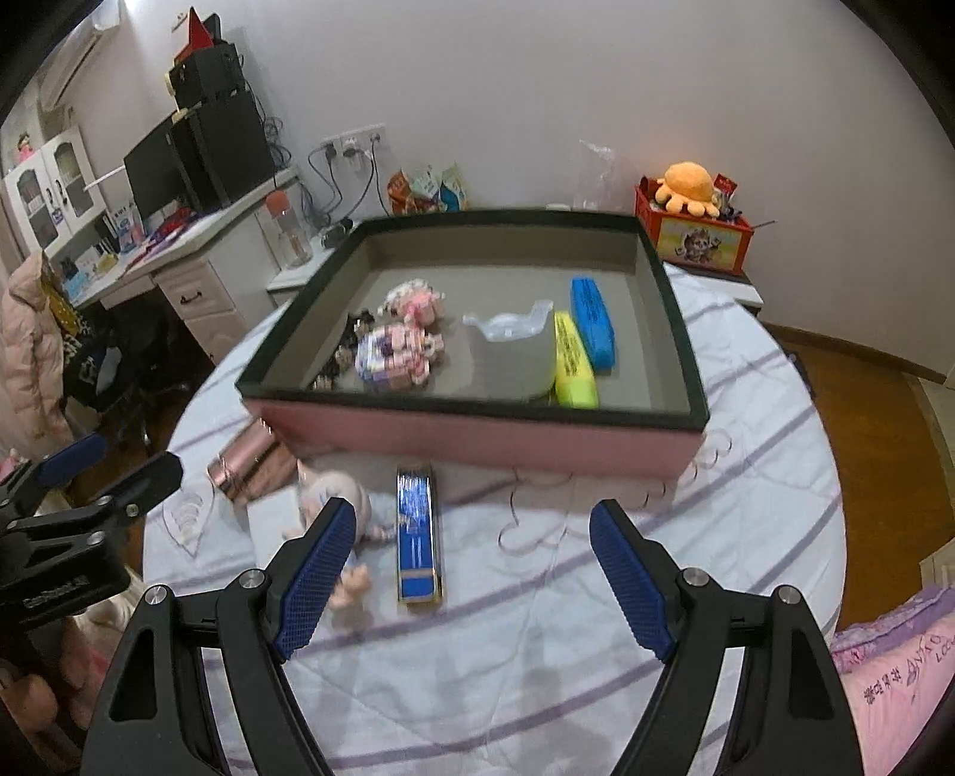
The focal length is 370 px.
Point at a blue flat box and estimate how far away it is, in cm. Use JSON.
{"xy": [419, 530], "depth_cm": 18.5}
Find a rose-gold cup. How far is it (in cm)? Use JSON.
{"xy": [250, 466], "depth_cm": 19.9}
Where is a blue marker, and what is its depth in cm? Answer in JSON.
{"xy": [592, 327], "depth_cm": 25.2}
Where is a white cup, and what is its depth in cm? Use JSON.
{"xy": [513, 353], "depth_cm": 20.9}
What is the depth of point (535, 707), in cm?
12.9
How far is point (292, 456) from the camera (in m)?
0.218
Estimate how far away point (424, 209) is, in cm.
100.9
